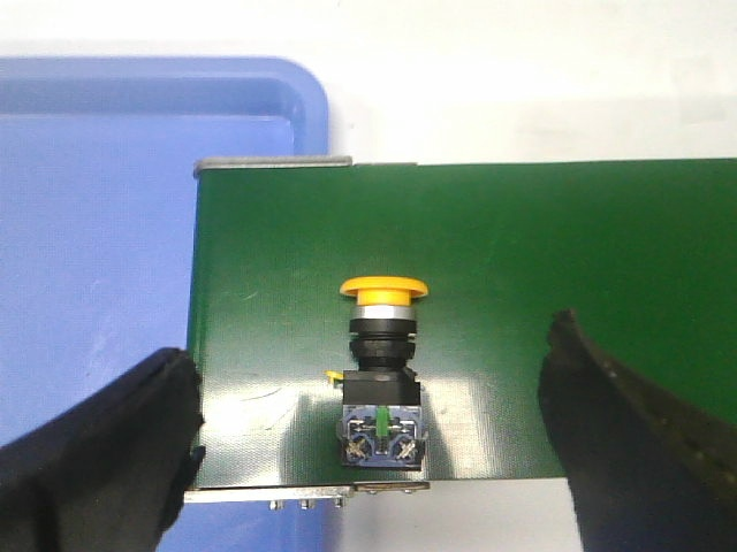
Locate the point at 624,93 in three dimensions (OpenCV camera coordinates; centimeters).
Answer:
(16.4, -10.1, 36.6)

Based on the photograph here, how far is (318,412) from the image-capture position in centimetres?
24.7

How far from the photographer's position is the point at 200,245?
0.882 feet

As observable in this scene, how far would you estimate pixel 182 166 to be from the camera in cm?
34.9

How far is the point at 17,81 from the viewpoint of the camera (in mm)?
330

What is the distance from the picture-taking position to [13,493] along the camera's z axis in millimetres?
61

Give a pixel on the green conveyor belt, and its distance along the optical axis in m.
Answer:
[518, 252], 0.269 m

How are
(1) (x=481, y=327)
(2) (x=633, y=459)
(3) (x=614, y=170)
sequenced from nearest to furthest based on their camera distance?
(2) (x=633, y=459)
(1) (x=481, y=327)
(3) (x=614, y=170)

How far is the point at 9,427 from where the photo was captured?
0.31 metres

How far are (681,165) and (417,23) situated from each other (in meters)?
0.19

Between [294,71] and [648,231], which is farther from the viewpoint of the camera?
[294,71]

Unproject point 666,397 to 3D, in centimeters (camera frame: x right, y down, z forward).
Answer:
(4.2, 2.1, 8.1)

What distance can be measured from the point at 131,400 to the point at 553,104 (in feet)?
1.11

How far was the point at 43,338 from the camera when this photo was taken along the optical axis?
32.4cm

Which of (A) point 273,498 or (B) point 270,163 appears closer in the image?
(A) point 273,498

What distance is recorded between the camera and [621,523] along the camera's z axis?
85 millimetres

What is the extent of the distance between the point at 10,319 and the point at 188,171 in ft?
0.43

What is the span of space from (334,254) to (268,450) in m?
0.09

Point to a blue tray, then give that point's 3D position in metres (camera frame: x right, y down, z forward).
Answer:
[92, 230], at (-0.166, -0.012, 0.341)

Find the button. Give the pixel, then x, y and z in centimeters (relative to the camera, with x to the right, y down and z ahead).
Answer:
[380,373], at (0.5, 5.0, 22.9)
